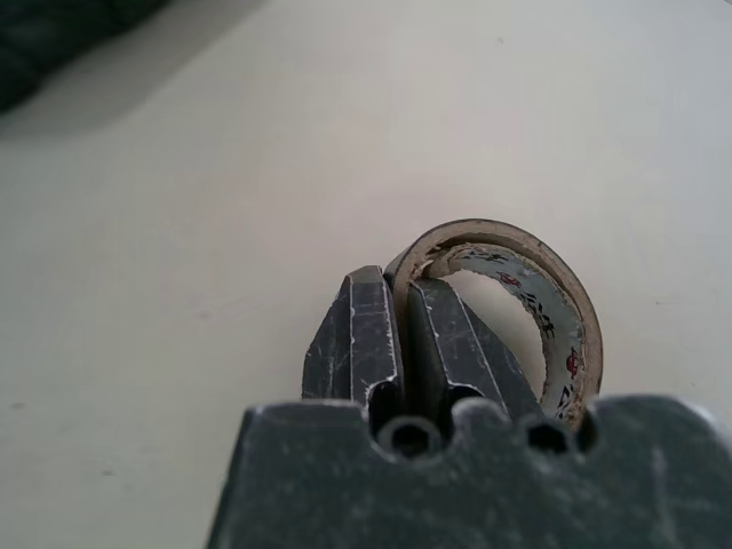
Length of the straight line joining the surface at column 403, row 249 and the small dark tape roll at column 549, row 300 in m?
0.036 meters.
How far is the surface at column 135, row 490 located from the surface at column 695, row 519 in m?
0.095 meters.
how far apart the surface at column 240, row 382 and the surface at column 345, row 365
Use m.
0.044 meters.
Checking: how far is the surface at column 141, row 402 from the surface at column 262, row 332 in m?
0.030 meters.
So how far away from us is the small dark tape roll at column 549, row 300 in this picture in m?
0.104 meters.
Is the surface at column 695, row 519 more remote from the camera than the surface at column 262, row 332? (Y/N)
N.
Depth estimate for the surface at column 135, row 490, please. Use m.
0.092 meters.
What distance is the surface at column 240, row 382 from the camera at in m?
0.100 meters.
